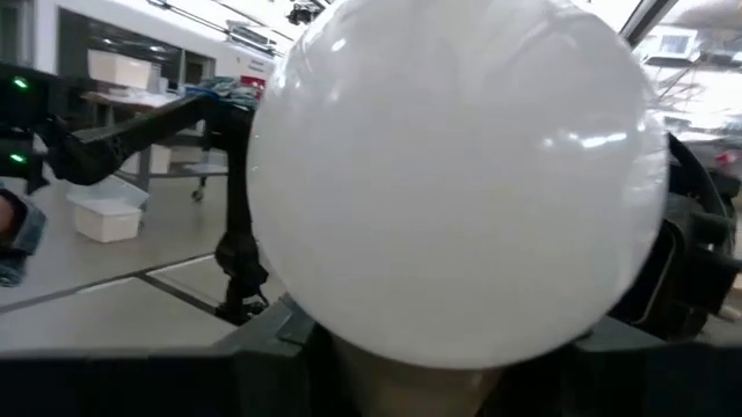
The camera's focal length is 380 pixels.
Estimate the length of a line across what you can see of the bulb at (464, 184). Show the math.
Physical size ≈ 7.0 cm
Endpoints: (249, 184), (666, 184)
Size in the image = 666 − 249 = 417 px
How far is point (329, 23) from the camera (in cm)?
6.3
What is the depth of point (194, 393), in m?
0.034
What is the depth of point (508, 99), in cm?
5.6
